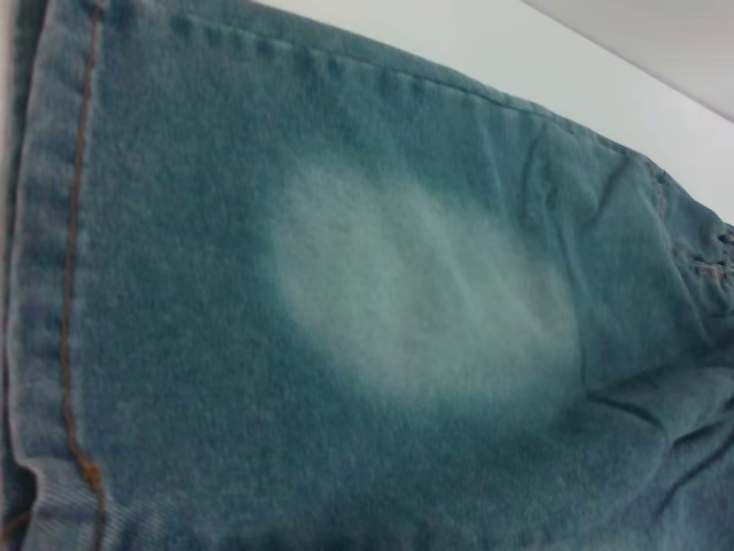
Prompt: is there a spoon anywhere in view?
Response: no, there isn't one.

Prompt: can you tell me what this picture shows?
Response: a close-up of a blue denim garment with a pale faded patch and an orange-stitched hem, lying on a white surface.

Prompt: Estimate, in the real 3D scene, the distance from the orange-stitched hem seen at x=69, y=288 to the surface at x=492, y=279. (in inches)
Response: They're about 7.3 inches apart.

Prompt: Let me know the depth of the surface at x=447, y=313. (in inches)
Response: That's 11.2 inches.

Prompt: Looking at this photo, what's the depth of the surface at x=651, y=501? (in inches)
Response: 12.6 inches, roughly.

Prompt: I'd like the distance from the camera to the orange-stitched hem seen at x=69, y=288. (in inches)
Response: Close to 7.2 inches.

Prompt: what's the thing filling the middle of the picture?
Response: it's a piece of blue denim clothing with a faded patch.

